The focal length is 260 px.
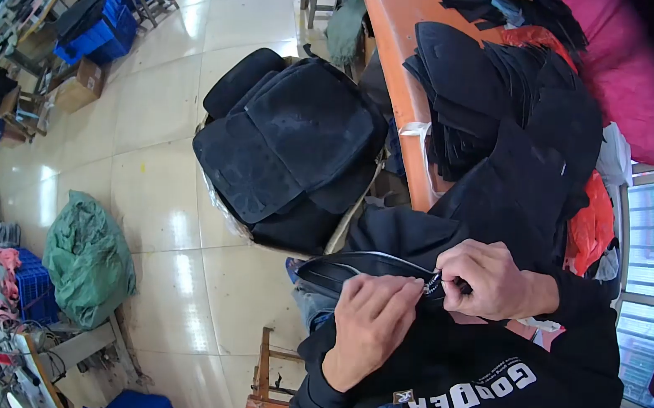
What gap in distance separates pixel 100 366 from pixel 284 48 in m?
2.24

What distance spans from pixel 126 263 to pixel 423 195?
4.644ft

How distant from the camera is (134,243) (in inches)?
43.12

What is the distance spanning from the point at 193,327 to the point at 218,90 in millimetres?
1141

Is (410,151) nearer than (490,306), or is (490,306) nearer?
(490,306)

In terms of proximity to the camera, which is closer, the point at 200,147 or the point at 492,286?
the point at 492,286

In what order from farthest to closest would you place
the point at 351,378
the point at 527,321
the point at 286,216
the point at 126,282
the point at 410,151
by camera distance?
the point at 126,282 > the point at 286,216 > the point at 410,151 > the point at 527,321 > the point at 351,378

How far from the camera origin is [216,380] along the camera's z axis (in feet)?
3.50

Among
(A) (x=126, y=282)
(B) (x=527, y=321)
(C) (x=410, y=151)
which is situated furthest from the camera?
(A) (x=126, y=282)

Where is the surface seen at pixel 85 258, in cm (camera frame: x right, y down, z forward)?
(-107.3, 22.0, 73.8)

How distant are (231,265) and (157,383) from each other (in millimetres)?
958

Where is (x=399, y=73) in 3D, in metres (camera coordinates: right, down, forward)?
(0.190, -0.334, 0.576)

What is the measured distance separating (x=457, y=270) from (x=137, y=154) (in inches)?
61.00

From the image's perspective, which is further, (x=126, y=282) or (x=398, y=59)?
(x=126, y=282)

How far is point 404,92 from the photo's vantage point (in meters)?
0.58

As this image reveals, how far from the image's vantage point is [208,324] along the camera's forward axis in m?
1.11

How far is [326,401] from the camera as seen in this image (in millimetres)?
254

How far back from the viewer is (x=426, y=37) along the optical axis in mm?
493

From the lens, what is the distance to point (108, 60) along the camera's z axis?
1058 mm

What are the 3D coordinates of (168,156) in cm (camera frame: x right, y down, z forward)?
(-84.8, -27.2, 117.4)

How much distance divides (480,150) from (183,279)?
4.372 ft

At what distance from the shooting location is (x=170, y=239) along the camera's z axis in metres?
1.14

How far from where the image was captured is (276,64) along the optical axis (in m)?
0.70
